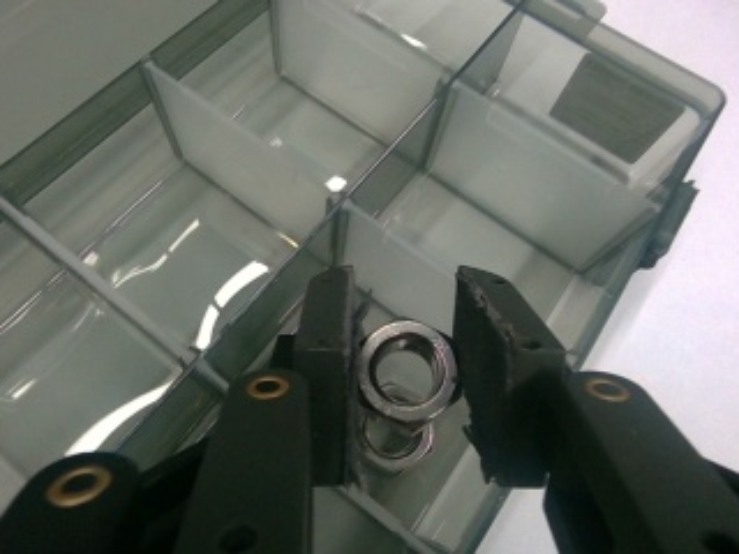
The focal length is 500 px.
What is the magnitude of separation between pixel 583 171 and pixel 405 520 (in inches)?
4.03

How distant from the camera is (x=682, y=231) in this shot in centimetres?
17.6

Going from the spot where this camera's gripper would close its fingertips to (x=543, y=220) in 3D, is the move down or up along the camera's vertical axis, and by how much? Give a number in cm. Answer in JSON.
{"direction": "up", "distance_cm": 2.5}

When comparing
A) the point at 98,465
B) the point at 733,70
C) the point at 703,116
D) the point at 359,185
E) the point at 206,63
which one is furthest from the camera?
the point at 733,70

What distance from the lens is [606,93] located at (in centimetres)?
16.2

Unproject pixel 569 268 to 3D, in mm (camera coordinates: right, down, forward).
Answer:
(65, -3, 163)

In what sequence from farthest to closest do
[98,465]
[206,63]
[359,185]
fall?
[206,63], [359,185], [98,465]

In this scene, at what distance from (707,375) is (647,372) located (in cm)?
2.0

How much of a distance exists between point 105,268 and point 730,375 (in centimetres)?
19.5

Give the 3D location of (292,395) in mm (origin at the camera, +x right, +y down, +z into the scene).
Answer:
(-10, 16, 66)

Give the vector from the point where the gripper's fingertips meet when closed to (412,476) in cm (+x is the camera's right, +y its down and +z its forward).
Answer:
(0.3, 4.6, 2.2)

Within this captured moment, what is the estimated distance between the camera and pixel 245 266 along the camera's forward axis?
0.153 m

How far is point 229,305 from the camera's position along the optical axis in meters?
0.148

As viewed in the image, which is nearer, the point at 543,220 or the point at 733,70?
the point at 543,220

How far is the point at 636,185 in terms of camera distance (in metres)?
0.178

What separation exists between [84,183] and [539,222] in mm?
143

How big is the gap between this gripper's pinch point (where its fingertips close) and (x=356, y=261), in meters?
0.030

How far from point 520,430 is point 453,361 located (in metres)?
0.022

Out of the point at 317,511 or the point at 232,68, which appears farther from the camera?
the point at 232,68

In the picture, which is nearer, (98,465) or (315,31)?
(98,465)

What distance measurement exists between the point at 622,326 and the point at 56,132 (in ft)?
0.553

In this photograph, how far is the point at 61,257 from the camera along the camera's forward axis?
11.1 centimetres

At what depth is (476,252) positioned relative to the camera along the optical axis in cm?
16.2

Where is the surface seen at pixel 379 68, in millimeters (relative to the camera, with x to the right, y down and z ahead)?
(3, -62, 149)

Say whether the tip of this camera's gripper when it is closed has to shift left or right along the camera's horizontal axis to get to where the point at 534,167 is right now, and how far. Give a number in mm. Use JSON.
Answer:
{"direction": "right", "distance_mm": 38}

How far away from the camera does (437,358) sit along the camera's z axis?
0.091m

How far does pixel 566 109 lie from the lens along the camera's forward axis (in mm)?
175
